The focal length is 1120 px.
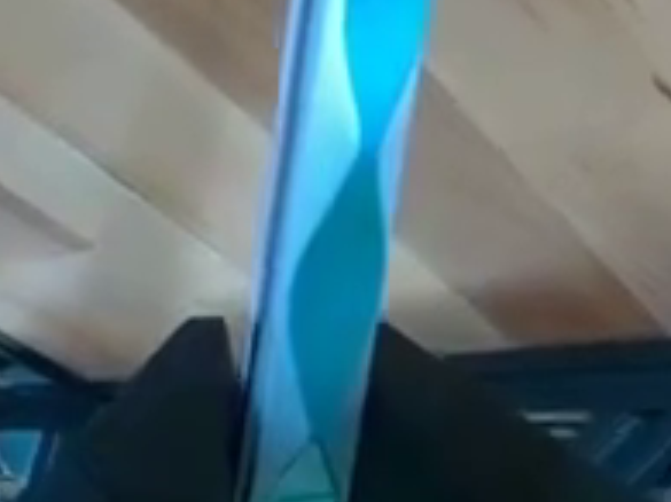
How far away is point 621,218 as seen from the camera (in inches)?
10.23

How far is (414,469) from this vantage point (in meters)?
0.080

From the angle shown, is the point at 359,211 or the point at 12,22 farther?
the point at 12,22

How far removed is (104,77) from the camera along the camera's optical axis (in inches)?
9.37

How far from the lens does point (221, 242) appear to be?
0.996 ft

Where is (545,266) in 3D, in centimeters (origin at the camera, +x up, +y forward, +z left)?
(-0.3, 28.7, -5.1)

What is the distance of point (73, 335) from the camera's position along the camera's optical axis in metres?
0.393

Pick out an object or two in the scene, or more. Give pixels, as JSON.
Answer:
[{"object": "spoon", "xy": [349, 139]}]

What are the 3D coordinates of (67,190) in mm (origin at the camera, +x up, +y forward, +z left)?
(16, 290, 71)

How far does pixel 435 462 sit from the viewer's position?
3.06 inches

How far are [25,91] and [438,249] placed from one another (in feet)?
0.360

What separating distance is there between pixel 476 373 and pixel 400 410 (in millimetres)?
261

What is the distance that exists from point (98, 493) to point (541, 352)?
0.275 metres

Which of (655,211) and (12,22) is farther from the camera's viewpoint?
(655,211)

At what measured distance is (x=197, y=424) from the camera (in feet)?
0.263

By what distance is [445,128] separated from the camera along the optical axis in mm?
237

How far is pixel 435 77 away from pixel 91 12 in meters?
0.069
